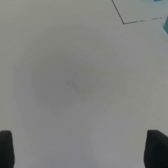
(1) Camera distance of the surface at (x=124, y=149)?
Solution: Around 34.9 centimeters.
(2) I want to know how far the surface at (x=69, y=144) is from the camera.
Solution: Roughly 35.3 centimeters.
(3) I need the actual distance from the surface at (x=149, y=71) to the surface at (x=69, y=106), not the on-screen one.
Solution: approx 17.9 centimeters
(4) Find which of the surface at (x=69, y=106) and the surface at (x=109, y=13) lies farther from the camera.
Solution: I'd go with the surface at (x=109, y=13).
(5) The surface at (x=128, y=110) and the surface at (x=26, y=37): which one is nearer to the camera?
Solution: The surface at (x=128, y=110) is closer to the camera.
